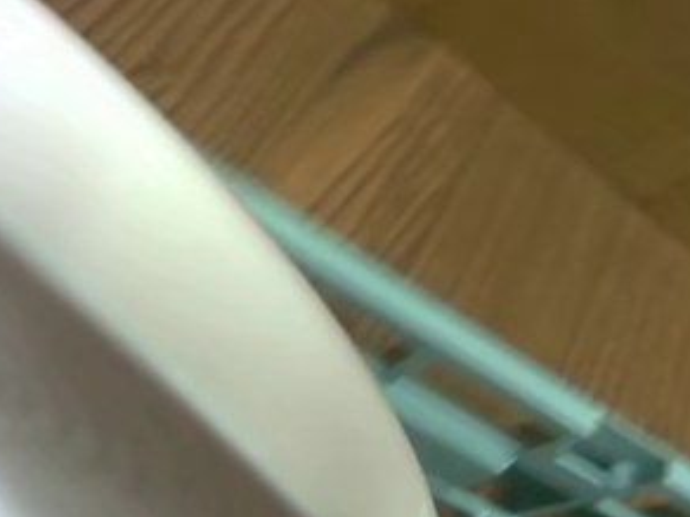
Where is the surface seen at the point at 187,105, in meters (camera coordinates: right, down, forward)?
(-0.061, -0.061, 0.319)

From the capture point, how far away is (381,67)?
368 millimetres

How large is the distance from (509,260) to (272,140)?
12.0 centimetres

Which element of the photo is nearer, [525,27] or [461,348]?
[461,348]

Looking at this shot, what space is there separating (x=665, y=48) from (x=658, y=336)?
141 millimetres

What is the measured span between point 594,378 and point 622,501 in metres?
0.116

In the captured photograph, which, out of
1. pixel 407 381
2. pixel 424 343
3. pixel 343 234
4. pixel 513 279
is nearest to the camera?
pixel 424 343

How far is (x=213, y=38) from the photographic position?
0.336 meters

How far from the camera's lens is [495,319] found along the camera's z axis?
337 millimetres

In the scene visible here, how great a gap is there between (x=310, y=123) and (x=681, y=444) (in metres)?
0.233

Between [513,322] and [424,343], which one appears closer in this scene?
[424,343]

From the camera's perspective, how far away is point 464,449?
238 mm

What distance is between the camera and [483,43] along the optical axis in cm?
37.4

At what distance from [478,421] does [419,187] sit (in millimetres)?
143

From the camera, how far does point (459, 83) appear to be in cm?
38.3

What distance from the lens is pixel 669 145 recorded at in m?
0.363

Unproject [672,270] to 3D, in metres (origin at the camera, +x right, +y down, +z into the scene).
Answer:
(0.177, 0.006, 0.396)

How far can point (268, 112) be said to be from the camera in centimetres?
33.3

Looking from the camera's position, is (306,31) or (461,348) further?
(306,31)

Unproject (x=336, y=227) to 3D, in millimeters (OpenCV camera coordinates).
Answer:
(-2, -12, 324)

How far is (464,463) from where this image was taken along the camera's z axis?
0.245 metres

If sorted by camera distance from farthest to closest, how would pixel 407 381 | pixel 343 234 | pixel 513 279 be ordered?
1. pixel 513 279
2. pixel 343 234
3. pixel 407 381

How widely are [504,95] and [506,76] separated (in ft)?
0.039
